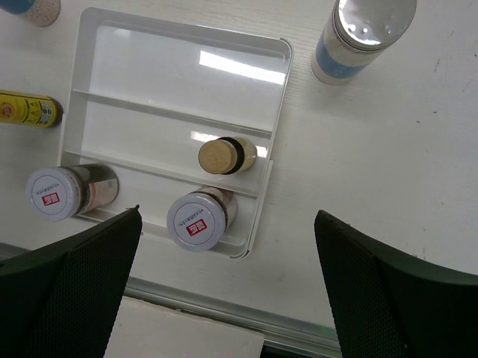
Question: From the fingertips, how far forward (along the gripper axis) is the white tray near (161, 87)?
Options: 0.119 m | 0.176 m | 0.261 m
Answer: 0.261 m

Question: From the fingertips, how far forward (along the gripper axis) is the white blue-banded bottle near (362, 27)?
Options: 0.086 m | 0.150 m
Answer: 0.150 m

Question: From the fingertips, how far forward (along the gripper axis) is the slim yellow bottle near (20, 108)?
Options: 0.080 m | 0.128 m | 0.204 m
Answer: 0.204 m

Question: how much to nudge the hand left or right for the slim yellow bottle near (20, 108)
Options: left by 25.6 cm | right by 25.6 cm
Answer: left by 25.6 cm

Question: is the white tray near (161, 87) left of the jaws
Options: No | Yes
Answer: Yes

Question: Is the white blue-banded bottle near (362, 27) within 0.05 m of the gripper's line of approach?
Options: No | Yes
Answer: No

